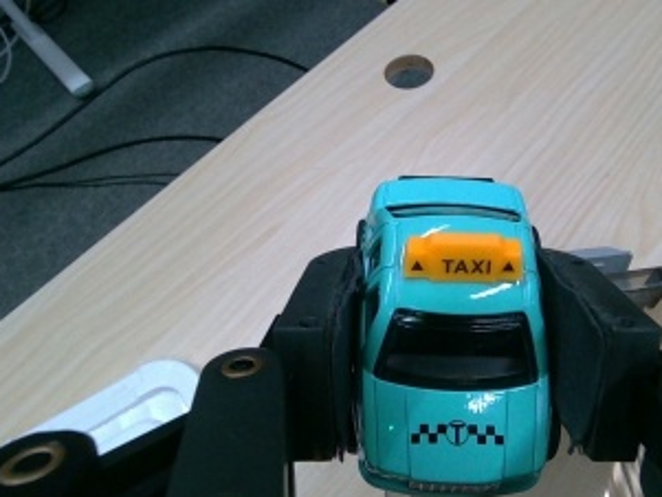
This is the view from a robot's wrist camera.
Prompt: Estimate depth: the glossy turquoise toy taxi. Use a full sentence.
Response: Looking through the camera, the glossy turquoise toy taxi is about 88 mm away.

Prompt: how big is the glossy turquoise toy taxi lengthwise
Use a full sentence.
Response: The overall length of the glossy turquoise toy taxi works out to 69 mm.

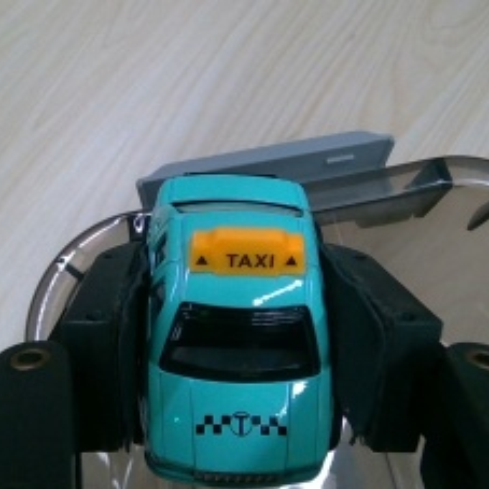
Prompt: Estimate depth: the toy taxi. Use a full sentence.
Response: Looking through the camera, the toy taxi is about 88 mm away.

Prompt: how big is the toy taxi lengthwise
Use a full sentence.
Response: The overall length of the toy taxi works out to 66 mm.

